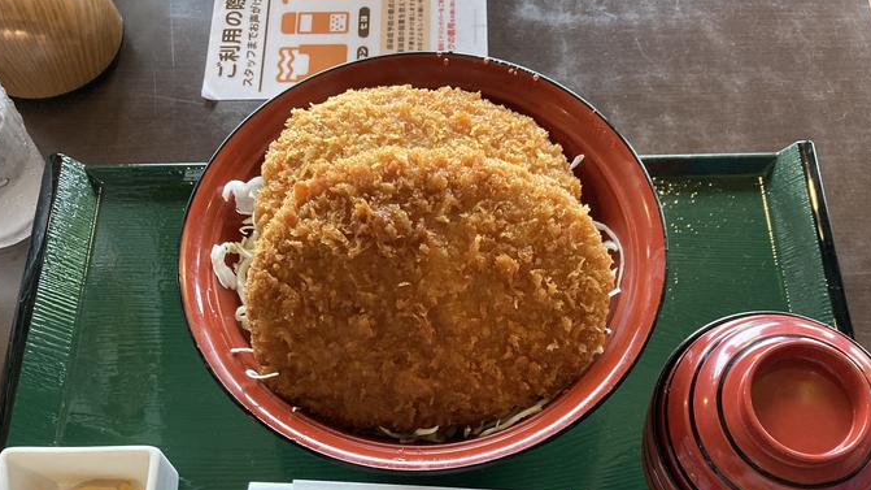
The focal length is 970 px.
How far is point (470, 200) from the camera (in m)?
0.414
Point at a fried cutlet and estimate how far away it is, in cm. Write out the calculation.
Pixel: (427, 291)
Edge pixels: (245, 302), (612, 278)
Size in the image = √((612 − 245)² + (302 − 278)²) = 368 px
Real size ≈ 15.6 cm
Depth = focal length × real size / size in the image = 970 × 15.6 / 368 = 41.1 cm
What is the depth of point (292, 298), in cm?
40.8
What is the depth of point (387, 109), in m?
0.448
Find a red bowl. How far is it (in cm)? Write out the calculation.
Pixel: (604, 198)
Edge pixels: (183, 295), (662, 217)
Size in the image = √((662 − 183)² + (295 − 217)²) = 485 px
Real size ≈ 21.7 cm
Depth = focal length × real size / size in the image = 970 × 21.7 / 485 = 43.4 cm
